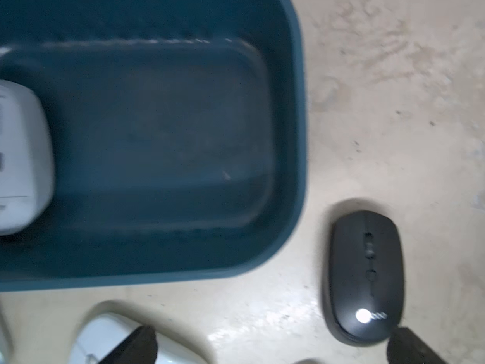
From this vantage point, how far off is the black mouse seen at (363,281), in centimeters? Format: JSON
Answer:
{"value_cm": 18.5}
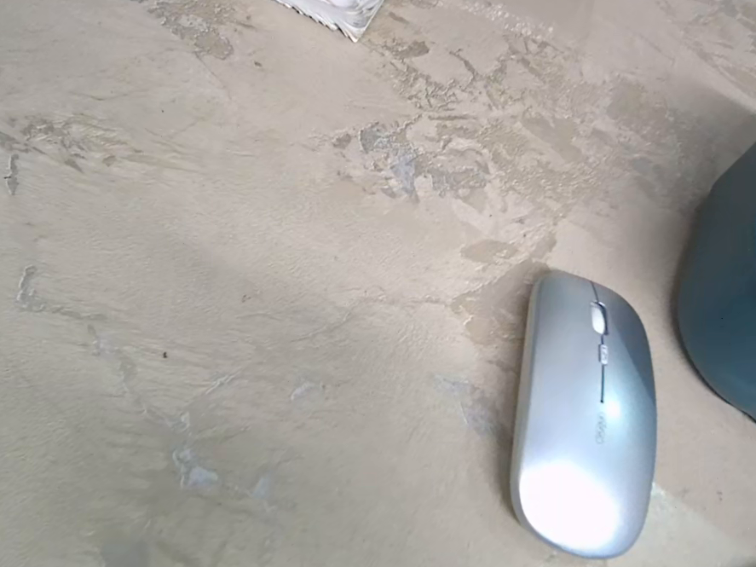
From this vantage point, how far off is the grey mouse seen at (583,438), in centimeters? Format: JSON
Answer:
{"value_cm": 20.8}
